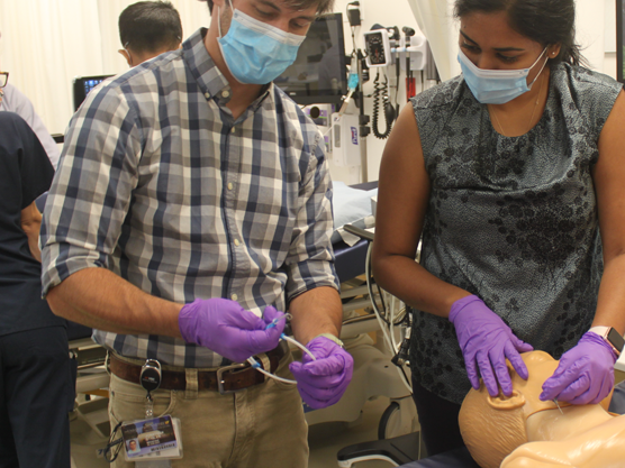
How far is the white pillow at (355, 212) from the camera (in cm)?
261.4
